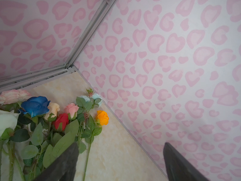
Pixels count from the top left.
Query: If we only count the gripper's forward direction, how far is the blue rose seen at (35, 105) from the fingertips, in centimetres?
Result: 16.4
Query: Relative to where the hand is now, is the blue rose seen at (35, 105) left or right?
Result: left
